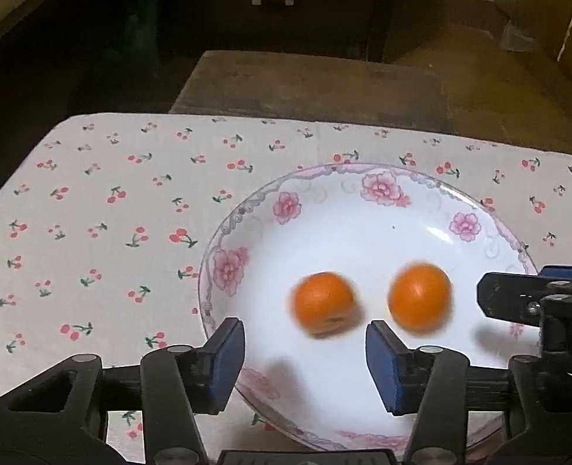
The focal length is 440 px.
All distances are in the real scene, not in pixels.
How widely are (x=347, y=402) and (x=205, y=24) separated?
0.943 m

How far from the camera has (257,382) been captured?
7.51 inches

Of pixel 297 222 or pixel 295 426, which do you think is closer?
pixel 295 426

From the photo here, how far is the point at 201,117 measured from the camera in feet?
1.197

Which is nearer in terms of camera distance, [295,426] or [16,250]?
[295,426]

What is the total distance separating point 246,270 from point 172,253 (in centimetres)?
5.7

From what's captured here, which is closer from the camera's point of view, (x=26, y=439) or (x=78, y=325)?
(x=26, y=439)

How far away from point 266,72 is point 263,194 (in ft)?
0.806

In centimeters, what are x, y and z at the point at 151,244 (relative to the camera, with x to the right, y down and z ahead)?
(-8.7, 0.8, 27.3)

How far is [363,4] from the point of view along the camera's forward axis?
89.7 cm

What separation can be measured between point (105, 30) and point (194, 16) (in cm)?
30.8

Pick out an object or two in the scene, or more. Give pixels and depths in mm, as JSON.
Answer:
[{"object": "flowered plate", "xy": [251, 215], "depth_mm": 254}]

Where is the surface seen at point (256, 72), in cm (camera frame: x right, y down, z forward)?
(-3.3, -17.4, 45.4)

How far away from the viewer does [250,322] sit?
22.5 cm

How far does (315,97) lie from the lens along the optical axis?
423 millimetres

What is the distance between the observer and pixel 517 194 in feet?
1.045

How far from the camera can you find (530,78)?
1065 millimetres

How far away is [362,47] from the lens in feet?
3.222
